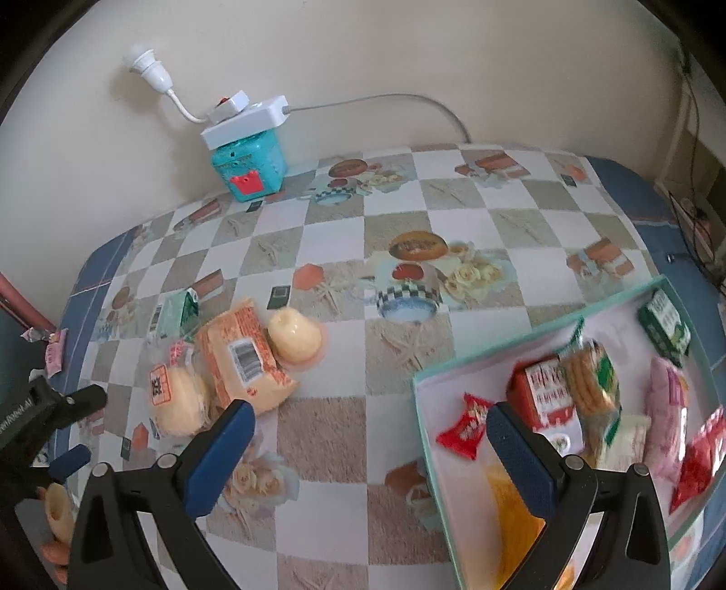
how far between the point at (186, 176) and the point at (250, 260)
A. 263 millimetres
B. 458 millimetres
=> A.
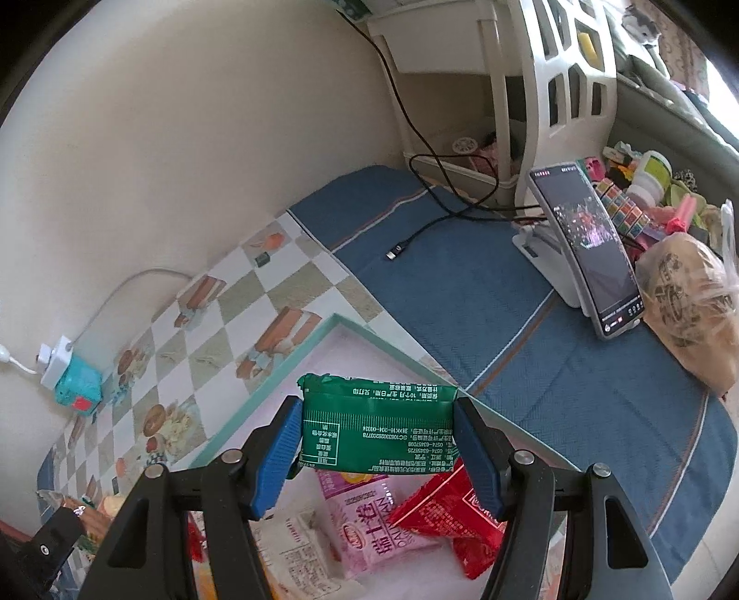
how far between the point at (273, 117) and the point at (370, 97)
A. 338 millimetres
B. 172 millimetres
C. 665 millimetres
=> B.
